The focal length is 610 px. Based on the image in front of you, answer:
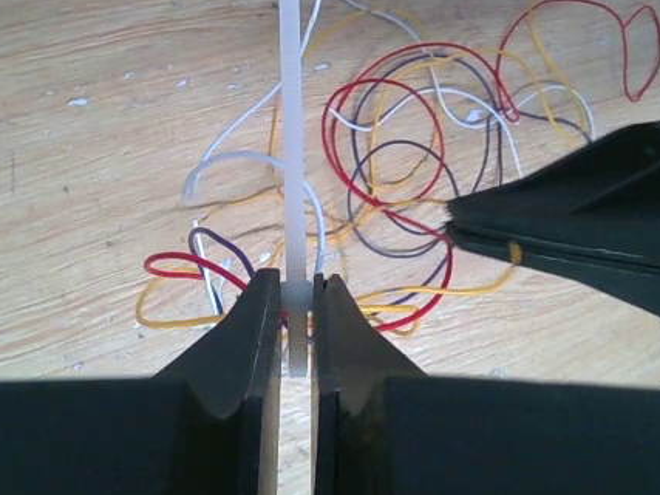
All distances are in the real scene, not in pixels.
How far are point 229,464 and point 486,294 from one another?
0.358m

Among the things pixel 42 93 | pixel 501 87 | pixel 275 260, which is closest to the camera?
pixel 42 93

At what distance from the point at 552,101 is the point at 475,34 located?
0.243 ft

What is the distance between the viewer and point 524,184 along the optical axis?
0.206 meters

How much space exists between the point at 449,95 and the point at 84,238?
0.227 metres

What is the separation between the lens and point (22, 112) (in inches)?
10.76

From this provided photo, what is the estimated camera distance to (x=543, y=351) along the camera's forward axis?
1.397 feet

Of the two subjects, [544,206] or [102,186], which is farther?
[102,186]

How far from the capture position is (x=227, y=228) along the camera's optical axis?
1.055 feet

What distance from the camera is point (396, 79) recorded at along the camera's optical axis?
35.5 cm

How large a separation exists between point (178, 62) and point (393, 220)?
0.498 ft

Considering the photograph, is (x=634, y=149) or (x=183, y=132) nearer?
(x=634, y=149)

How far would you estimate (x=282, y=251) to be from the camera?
1.104 ft

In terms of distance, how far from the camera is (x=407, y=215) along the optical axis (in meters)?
0.368

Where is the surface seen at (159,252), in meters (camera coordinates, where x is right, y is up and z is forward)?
(-0.088, -0.003, 0.308)

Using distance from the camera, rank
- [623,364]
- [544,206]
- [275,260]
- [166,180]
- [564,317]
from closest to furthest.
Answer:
1. [544,206]
2. [166,180]
3. [275,260]
4. [564,317]
5. [623,364]

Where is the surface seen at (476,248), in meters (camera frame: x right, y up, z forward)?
(0.048, 0.000, 0.204)

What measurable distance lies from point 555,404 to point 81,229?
289 mm

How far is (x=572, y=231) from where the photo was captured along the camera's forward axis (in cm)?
18.7

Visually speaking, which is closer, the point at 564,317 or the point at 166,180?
the point at 166,180

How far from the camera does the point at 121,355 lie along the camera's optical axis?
30.5cm

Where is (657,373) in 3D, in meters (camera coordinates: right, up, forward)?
(0.249, -0.096, 0.477)

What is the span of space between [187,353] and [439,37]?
31.9cm
